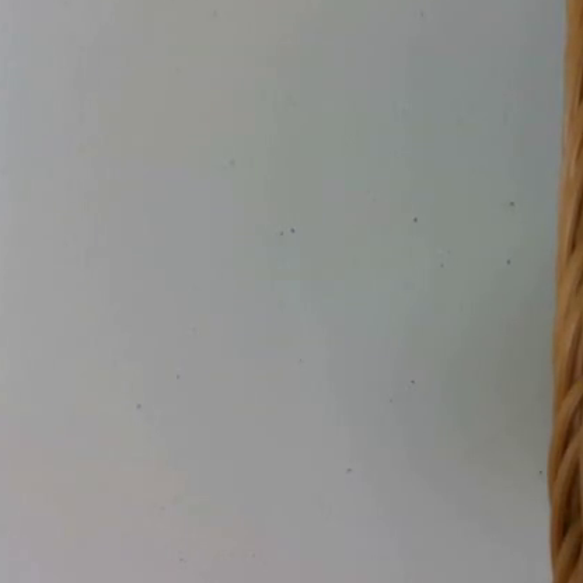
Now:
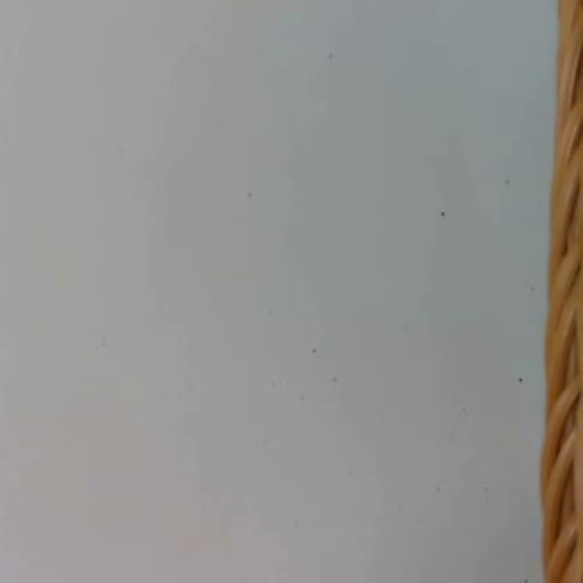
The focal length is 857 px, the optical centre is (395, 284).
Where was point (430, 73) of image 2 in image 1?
out of view
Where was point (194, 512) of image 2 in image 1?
[106, 161]
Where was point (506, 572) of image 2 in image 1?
[488, 191]
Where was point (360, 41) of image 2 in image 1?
out of view
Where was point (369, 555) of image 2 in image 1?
[327, 190]
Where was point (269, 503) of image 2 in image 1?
[197, 144]
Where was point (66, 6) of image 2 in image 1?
out of view
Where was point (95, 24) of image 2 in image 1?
out of view
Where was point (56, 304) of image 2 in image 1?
out of view
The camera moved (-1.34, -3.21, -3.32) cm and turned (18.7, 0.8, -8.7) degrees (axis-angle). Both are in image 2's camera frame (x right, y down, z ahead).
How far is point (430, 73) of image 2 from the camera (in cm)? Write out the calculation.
Match in image 1: out of view, so can't triangulate
Estimated depth ~ 26.8 cm
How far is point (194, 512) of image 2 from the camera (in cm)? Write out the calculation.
Match in image 1: (106, 161)
Lens distortion: small
Corrected for the turn = (106, 161) rotated by (-18.7, -0.8, 8.7) degrees = (94, 398)
Parallax in y = 398 - 512 = -114 px
Pixels from centre = 398 - 284 = 114 px
Depth = (focal length * move down - pixels from centre * move ahead) / parallax = (857 * (-3.21) - 114 * (-3.32)) / (-114) = (-2750.97 - (-378.48)) / (-114) = -2372.49 / (-114) = 20.8 cm
